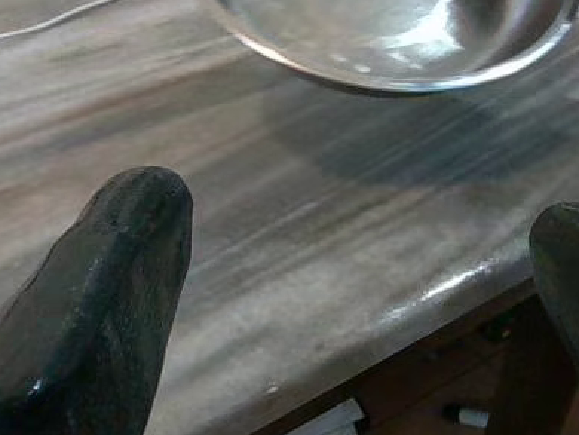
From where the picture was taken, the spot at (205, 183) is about 236 millimetres away.
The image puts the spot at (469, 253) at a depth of 198 millimetres.
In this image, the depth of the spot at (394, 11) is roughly 255 millimetres.
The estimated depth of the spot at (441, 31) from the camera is 251 millimetres.
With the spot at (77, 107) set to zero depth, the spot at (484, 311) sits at -96 millimetres.
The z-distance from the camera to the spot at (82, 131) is 274 millimetres.
